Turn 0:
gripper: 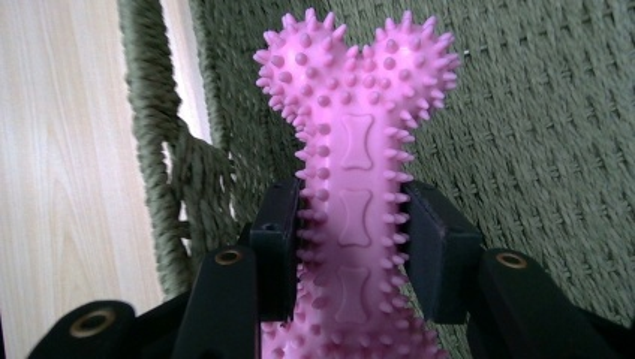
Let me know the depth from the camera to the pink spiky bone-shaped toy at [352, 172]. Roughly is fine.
7 centimeters.

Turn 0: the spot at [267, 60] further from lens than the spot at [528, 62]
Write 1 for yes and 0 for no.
0

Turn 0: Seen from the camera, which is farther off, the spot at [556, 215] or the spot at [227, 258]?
The spot at [556, 215].

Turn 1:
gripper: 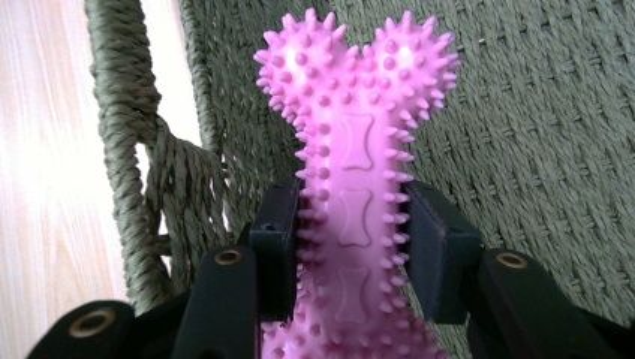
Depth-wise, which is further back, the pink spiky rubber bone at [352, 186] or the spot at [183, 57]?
The spot at [183, 57].

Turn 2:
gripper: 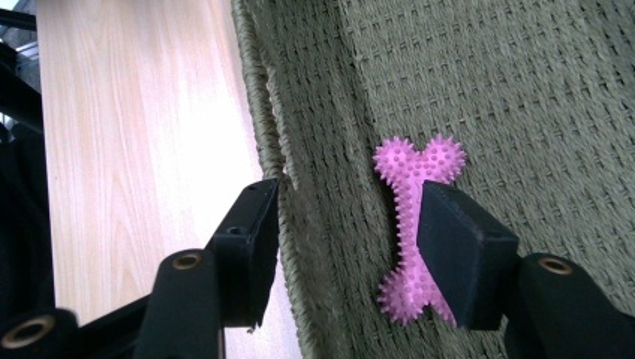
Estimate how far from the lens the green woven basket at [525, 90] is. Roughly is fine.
23 centimeters.

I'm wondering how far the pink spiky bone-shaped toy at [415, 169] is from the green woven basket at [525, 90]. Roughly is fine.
11 centimeters.

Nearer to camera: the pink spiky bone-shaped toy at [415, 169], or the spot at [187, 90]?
The pink spiky bone-shaped toy at [415, 169].

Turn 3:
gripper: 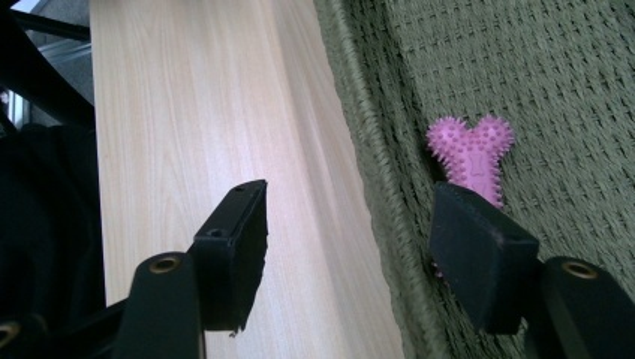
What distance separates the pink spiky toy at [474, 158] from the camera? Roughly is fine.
22 centimeters.

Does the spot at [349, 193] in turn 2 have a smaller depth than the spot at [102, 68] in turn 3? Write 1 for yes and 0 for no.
1

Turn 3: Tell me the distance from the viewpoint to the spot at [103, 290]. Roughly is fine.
35 centimeters.

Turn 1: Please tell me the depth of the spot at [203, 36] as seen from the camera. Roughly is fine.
14 centimeters.

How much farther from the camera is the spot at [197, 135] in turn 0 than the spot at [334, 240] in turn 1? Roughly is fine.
15 centimeters.

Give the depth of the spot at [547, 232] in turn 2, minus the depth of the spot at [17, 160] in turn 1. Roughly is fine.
-3 centimeters.

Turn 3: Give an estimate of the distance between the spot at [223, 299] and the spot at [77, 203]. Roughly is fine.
39 centimeters.

